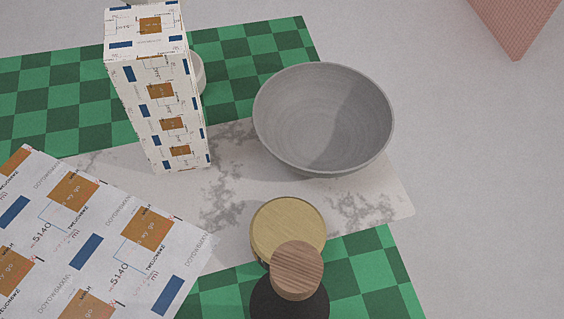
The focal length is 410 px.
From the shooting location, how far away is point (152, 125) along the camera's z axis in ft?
1.44

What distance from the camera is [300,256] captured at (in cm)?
23.0

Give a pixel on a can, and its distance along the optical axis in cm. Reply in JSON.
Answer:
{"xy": [284, 226], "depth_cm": 45.0}

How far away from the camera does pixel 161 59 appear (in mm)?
366

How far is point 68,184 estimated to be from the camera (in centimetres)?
51.0

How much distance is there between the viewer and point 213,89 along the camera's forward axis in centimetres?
59.9

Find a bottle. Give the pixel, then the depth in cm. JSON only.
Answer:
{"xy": [291, 285], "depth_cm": 22.2}

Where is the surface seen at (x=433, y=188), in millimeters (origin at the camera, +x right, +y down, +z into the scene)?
(571, 109, 1554)

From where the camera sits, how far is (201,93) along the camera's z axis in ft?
1.93

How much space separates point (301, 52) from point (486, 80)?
151.7 centimetres

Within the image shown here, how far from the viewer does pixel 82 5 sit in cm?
206.2

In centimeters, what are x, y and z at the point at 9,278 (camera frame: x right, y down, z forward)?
(-29.6, 12.9, 44.7)

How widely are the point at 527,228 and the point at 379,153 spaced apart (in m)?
1.29

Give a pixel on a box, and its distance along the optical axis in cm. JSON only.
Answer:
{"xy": [157, 84], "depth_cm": 38.9}

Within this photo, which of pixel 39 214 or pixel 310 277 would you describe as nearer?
pixel 310 277

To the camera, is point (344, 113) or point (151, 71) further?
point (344, 113)

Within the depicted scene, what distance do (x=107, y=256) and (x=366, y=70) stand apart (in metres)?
1.61

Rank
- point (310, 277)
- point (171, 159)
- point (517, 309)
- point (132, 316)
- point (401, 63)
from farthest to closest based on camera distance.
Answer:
point (401, 63), point (517, 309), point (171, 159), point (132, 316), point (310, 277)

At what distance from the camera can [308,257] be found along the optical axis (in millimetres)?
230

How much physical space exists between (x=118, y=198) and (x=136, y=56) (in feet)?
0.69

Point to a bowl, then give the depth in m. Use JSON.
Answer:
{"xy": [322, 119], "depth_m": 0.570}
